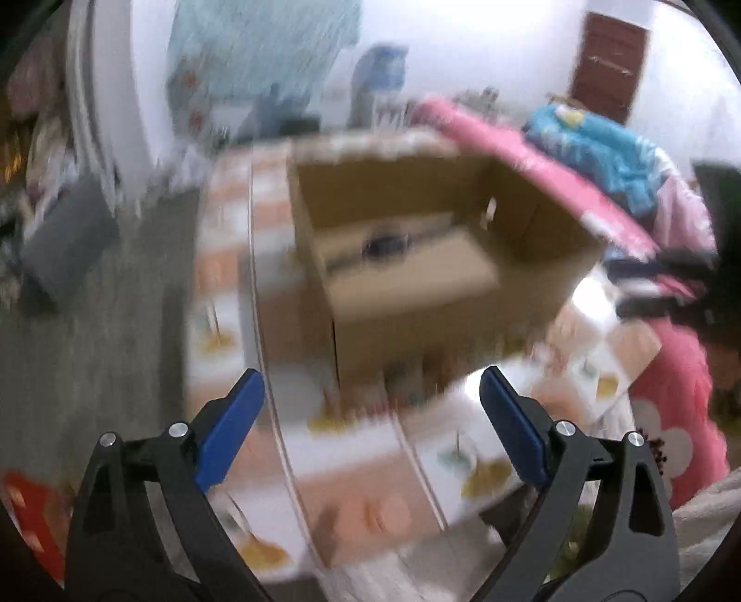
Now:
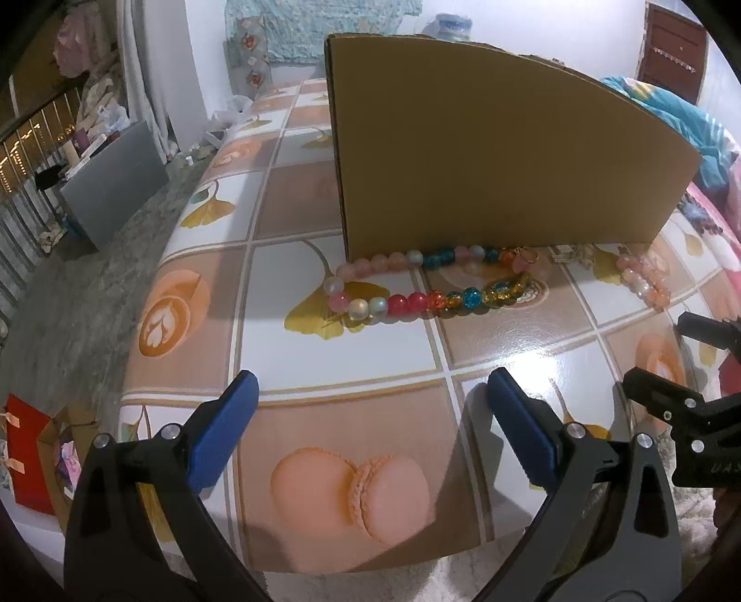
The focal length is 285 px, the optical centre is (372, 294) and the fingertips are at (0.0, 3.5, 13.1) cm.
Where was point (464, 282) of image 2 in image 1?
[411, 387]
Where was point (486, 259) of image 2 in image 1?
[424, 368]
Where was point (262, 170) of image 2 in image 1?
[248, 297]
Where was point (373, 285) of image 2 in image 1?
[356, 398]
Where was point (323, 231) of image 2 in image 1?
[315, 359]
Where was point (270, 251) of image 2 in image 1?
[281, 377]
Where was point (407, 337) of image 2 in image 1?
[382, 430]
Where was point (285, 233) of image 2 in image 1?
[287, 360]
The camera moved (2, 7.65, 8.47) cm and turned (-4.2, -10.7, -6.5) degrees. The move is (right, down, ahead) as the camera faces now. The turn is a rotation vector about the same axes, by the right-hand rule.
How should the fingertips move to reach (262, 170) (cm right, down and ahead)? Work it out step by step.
Same point in image 1: (248, 297)
Lens distortion: too large to triangulate
Depth ≈ 22.0 cm
Right of the camera ≈ -9.7 cm
Down from the camera ≈ -11.0 cm
From the fingertips = (right, down, depth) - fingertips = (-9.7, -11.0, 22.0) - (0.0, 3.5, 13.1) = (-9.7, -14.5, 8.9) cm
Between the fingers? no
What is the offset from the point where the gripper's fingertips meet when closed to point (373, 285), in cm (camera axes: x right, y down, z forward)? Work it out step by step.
Same point in image 1: (356, 398)
Lens distortion: too large to triangulate
Depth ≈ 14.6 cm
Right of the camera = (x - centre x) * depth / focal length = (373 - 372) * 14.6 / 285 = 0.1 cm
Down from the camera = (y - centre y) * depth / focal length = (285 - 294) * 14.6 / 285 = -0.5 cm
From the fingertips = (right, down, depth) - fingertips = (0.1, -0.5, 14.6) - (0.0, 3.5, 13.1) = (0.1, -4.0, 1.5) cm
Between the fingers? no
